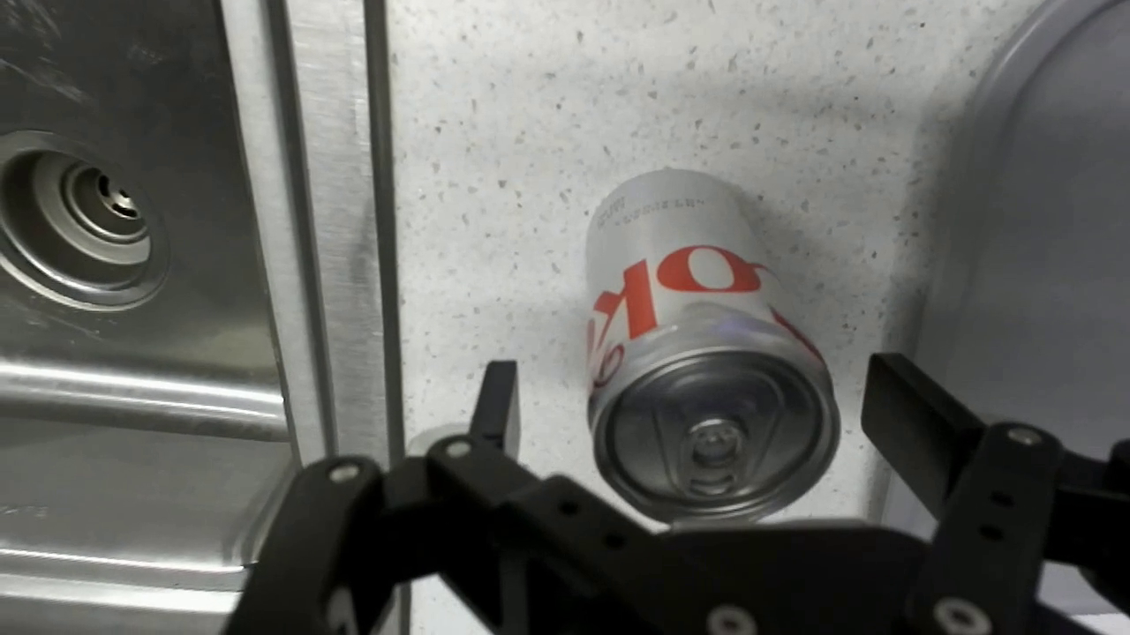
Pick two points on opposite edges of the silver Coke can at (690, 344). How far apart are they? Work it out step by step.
True size ≈ 5.0 cm
Edge pixels: (586, 351), (805, 337)
Apparent size = sqrt((805 - 586)^2 + (351 - 337)^2) = 219 px
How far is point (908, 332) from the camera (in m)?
0.25
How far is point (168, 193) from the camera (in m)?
0.37
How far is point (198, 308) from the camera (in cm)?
40.5
